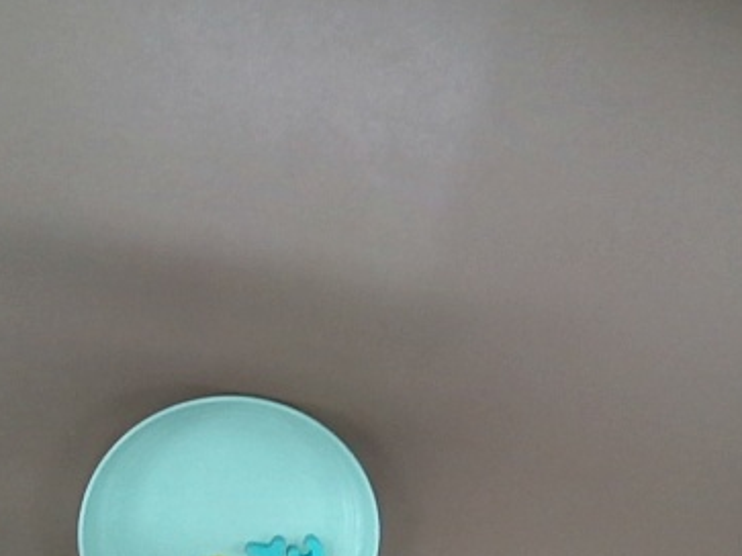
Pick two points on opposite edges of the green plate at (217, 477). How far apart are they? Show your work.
Real size ≈ 19.9 cm
Opposite edges: (78, 534), (379, 534)
Size in pixels = 379 - 78 = 301 px
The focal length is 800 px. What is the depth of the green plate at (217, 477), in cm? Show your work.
Depth = focal length · real size / size in pixels = 800 · 19.9 / 301 = 52.9 cm
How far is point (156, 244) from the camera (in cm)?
51.1
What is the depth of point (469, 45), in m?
0.504
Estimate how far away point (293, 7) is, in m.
0.491
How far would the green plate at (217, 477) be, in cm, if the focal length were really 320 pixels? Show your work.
Depth = focal length · real size / size in pixels = 320 · 19.9 / 301 = 21.2 cm
